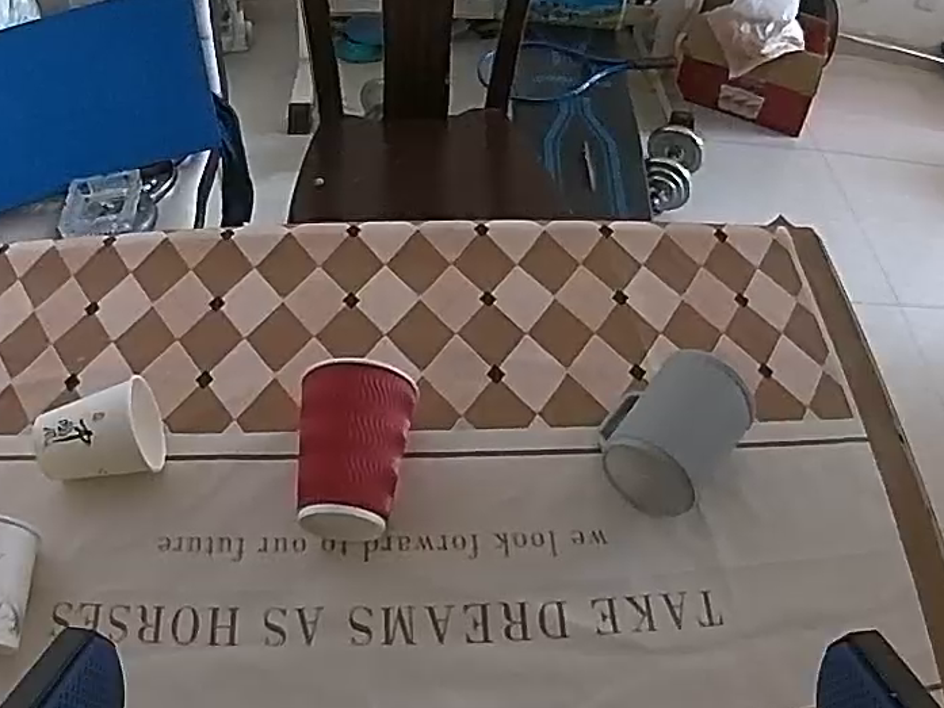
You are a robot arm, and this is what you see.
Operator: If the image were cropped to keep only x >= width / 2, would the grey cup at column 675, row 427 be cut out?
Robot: no
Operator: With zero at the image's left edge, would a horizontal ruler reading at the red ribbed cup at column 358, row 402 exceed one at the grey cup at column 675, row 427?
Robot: no
